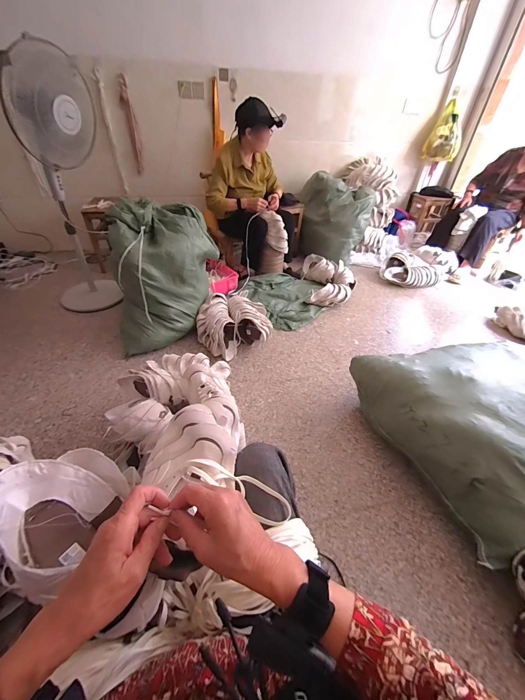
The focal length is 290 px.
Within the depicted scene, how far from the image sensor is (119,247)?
3.767 feet

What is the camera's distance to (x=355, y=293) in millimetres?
1958

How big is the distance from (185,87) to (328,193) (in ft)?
3.65

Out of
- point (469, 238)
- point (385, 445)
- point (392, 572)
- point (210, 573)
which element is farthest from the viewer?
point (469, 238)

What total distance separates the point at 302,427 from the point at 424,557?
1.746ft

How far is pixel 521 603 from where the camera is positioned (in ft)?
2.43

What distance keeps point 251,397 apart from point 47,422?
2.604ft

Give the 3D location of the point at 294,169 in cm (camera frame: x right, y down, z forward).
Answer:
(27.2, -153.9, 244.5)

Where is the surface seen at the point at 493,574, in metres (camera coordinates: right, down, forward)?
(0.648, 0.628, 0.802)

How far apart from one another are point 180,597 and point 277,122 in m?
1.91

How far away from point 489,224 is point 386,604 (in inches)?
98.77

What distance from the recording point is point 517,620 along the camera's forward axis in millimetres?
696

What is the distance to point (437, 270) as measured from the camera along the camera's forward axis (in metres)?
2.09

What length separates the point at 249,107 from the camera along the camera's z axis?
1492 millimetres

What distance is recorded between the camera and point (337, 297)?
1783 millimetres

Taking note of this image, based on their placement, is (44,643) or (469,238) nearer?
(44,643)

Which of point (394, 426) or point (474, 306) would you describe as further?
point (474, 306)

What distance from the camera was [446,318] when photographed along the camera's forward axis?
1795 mm

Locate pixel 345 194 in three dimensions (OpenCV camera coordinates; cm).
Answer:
(60.2, -112.7, 208.0)

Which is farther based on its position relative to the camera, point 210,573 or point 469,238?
point 469,238

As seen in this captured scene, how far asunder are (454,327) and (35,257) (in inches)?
106.78

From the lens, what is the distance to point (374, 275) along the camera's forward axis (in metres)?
2.23

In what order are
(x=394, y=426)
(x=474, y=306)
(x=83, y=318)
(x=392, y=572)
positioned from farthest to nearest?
(x=474, y=306), (x=83, y=318), (x=394, y=426), (x=392, y=572)
